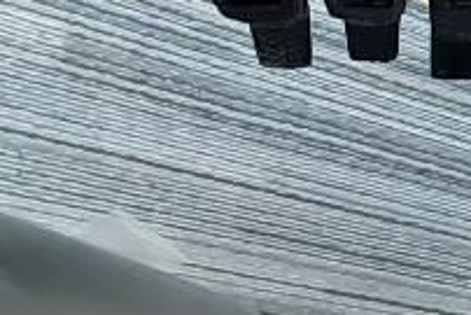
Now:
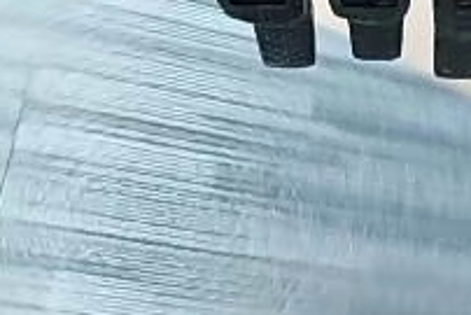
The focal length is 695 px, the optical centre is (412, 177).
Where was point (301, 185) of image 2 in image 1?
[182, 71]
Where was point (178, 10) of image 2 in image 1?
out of view
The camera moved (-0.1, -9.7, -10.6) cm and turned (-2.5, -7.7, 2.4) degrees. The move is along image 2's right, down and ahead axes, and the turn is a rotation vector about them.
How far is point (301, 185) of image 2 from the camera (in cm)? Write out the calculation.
Same point in image 1: (182, 71)
Lens distortion: small
Corrected for the turn = (182, 71) rotated by (2.5, 7.7, -2.4) degrees = (276, 52)
Shift in y = 52 - 185 = -133 px
Pixels from centre = 52 - 177 = -125 px
Depth = (focal length × move down - pixels from centre × move ahead) / shift = (695 × (-9.7) - (-125) × (-10.6)) / (-133) = (-6741.5 - 1325) / (-133) = -8066.5 / (-133) = 60.7 cm
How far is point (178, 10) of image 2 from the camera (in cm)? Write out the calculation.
Same point in image 1: out of view, so can't triangulate
Depth ≈ 60.5 cm
